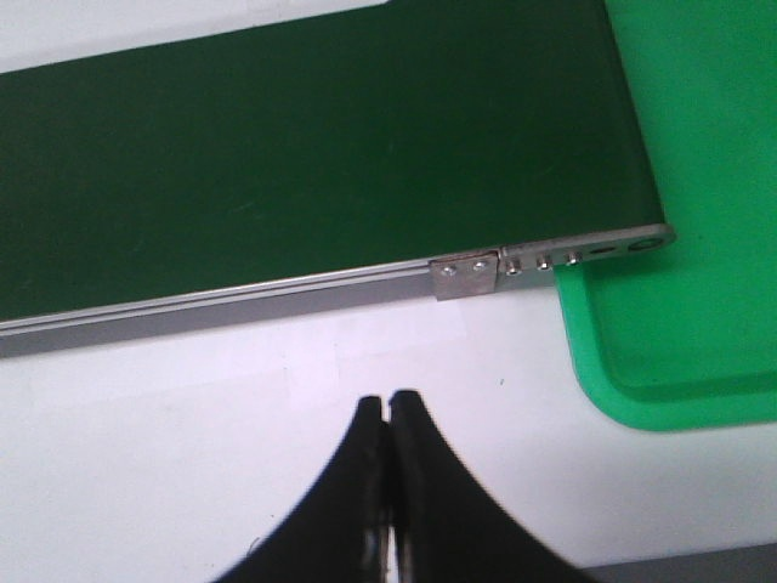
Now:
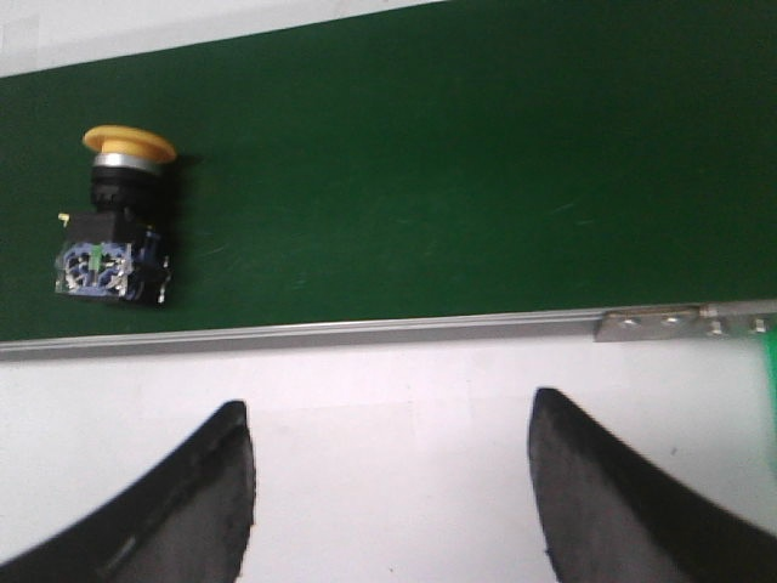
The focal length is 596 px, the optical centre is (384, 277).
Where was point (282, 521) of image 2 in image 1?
[171, 489]
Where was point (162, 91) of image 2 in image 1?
[37, 102]
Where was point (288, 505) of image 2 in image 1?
[176, 474]
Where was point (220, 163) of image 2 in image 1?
[94, 162]
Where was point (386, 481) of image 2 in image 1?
[266, 440]
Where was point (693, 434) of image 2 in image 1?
[518, 367]
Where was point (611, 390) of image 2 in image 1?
[452, 339]
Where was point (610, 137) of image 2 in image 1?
[424, 124]
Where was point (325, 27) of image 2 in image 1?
[187, 42]
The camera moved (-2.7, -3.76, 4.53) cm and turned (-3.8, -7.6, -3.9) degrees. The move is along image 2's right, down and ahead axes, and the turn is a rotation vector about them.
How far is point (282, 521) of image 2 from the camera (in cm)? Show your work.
In image 1: (171, 489)
Lens distortion: small
Without the rotation = (171, 489) rotated by (3.8, 7.6, 3.9) degrees = (248, 427)
Disparity in y = 427 - 521 = -94 px
Pixels from centre = 427 - 277 = 150 px
Depth = (focal length * move down - pixels from centre * move ahead) / disparity = (596 * (-3.76) - 150 * 4.53) / (-94) = (-2240.96 - 679.5) / (-94) = -2920.46 / (-94) = 31.1 cm
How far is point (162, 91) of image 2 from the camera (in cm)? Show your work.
In image 1: (37, 102)
Lens distortion: small
Without the rotation = (37, 102) rotated by (3.8, 7.6, 3.9) degrees = (143, 51)
Disparity in y = 51 - 91 = -40 px
Pixels from centre = 51 - 277 = -226 px
Depth = (focal length * move down - pixels from centre * move ahead) / disparity = (596 * (-3.76) - (-226) * 4.53) / (-40) = (-2240.96 - (-1023.78)) / (-40) = -1217.18 / (-40) = 30.4 cm
